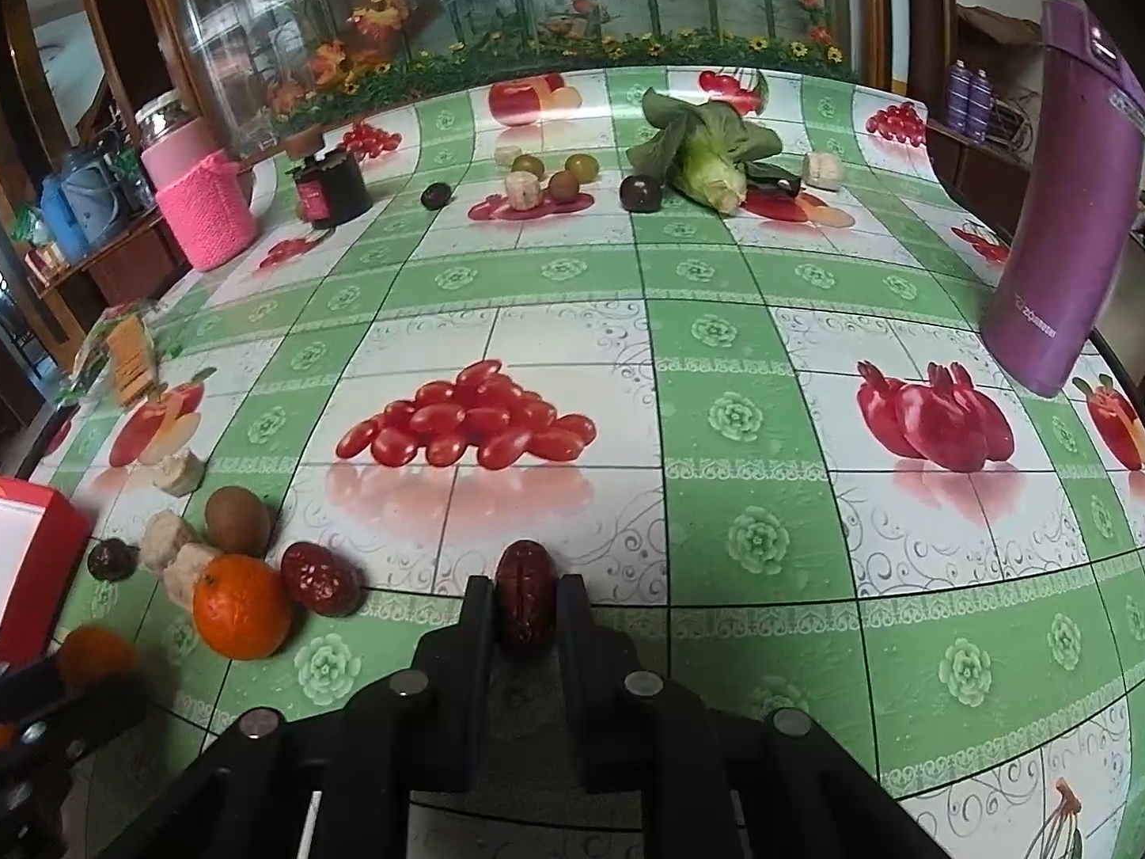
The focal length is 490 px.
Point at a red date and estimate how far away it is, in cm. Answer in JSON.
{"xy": [523, 597], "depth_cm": 11.4}
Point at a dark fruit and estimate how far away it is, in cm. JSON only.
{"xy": [111, 560], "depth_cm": 15.1}
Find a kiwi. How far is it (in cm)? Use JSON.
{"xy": [236, 520], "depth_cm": 14.3}
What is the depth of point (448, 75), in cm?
89.3
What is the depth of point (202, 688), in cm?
12.5
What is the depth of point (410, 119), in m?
0.399
